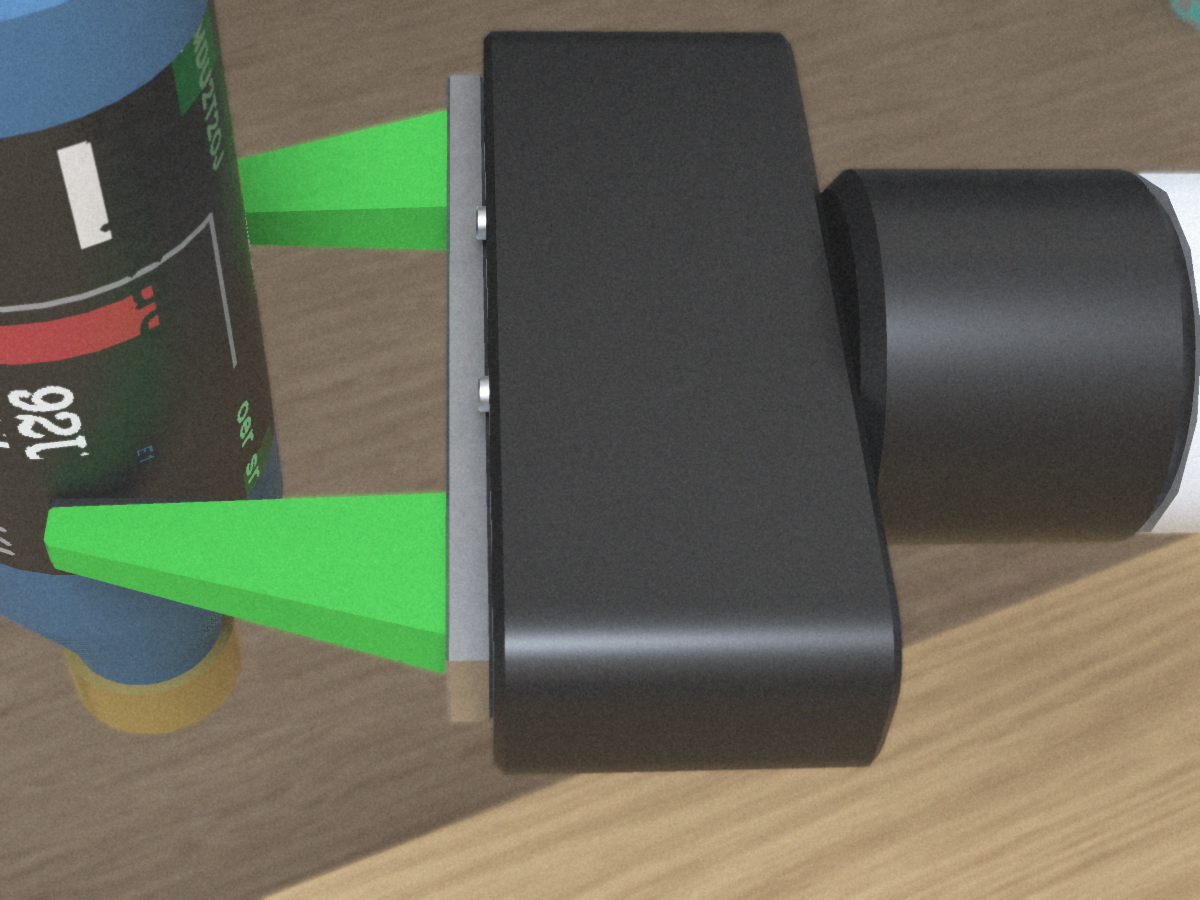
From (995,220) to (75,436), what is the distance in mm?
129

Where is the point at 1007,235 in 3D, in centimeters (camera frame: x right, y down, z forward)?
(5.7, -3.0, 24.9)

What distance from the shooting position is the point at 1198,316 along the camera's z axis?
0.247 metres

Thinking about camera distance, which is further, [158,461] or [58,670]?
[58,670]

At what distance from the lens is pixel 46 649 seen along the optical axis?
4.972 ft

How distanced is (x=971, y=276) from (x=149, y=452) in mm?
115

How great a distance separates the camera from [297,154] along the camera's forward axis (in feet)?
0.946

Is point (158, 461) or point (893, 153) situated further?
point (893, 153)

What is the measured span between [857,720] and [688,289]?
0.222 ft

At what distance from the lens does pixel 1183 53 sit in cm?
222.2

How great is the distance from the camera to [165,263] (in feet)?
0.731

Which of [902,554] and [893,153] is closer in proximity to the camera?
[902,554]

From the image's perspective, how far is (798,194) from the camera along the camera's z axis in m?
0.270

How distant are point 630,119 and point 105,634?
0.370 ft

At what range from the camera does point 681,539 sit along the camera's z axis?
0.228m

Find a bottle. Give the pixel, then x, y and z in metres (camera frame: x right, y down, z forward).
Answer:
(124, 331), at (-0.060, -0.015, 0.225)

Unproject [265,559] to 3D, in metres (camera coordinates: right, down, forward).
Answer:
(-0.044, 0.015, 0.238)

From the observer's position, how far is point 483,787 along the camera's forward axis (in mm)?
1440
